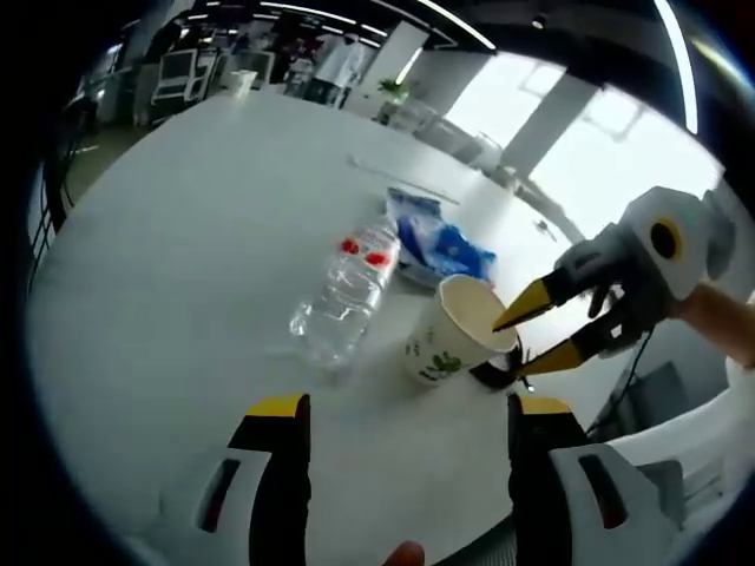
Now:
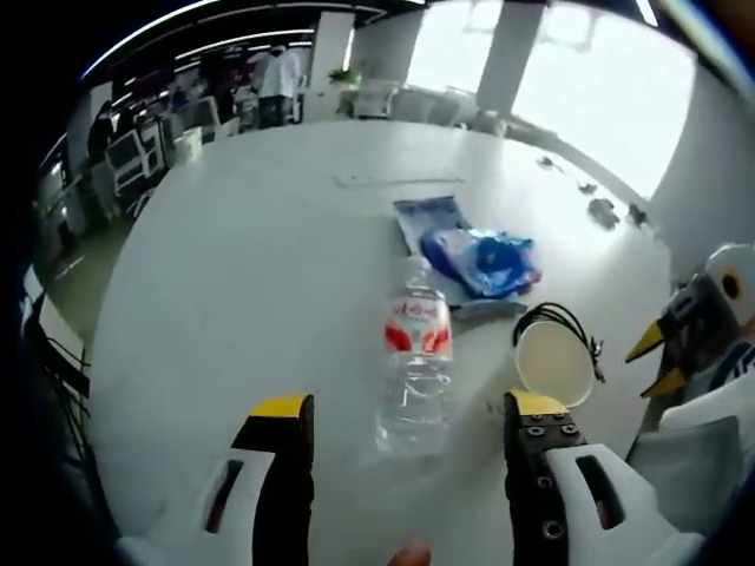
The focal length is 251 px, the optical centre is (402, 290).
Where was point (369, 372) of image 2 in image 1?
[313, 283]
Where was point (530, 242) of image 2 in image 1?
[493, 256]
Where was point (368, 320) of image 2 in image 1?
[330, 250]
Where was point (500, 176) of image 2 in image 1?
[492, 214]
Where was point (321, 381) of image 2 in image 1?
[270, 272]
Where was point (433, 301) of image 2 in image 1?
[389, 239]
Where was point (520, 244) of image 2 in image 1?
[483, 253]
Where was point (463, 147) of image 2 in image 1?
[471, 184]
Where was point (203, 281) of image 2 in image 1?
[211, 176]
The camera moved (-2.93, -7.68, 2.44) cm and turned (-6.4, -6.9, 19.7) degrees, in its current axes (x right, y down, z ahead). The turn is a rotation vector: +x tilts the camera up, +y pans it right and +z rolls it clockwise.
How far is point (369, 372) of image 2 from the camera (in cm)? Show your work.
Same point in image 1: (313, 283)
Lens distortion: small
Without the rotation = (313, 283) rotated by (6.4, 6.9, -19.7) degrees = (343, 281)
Disparity in y = 281 - 372 = -91 px
Pixels from centre = 281 - 290 = -9 px
Depth = (focal length * move down - pixels from centre * move ahead) / disparity = (251 * (-7.68) - (-9) * 2.44) / (-91) = (-1927.68 - (-21.96)) / (-91) = -1905.72 / (-91) = 20.9 cm
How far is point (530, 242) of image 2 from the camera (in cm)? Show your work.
Same point in image 1: (493, 256)
Lens distortion: too large to triangulate
Depth: about 31.9 cm
